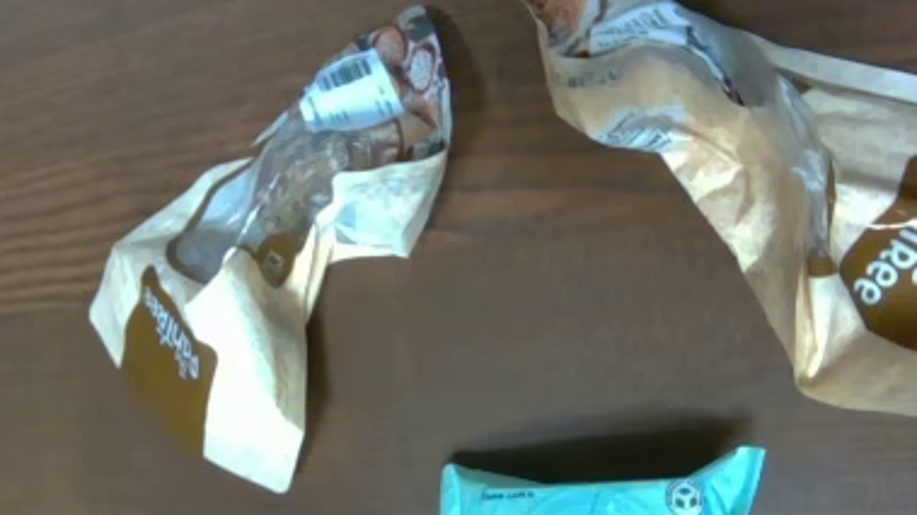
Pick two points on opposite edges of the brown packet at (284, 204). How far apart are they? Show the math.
Real size: about 20.3 cm
Edges: (167, 430), (375, 31)
Size in the image = sqrt((375 - 167)^2 + (430 - 31)^2) = 450 px
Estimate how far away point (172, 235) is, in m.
0.376
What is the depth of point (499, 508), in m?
0.305
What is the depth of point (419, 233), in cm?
33.0
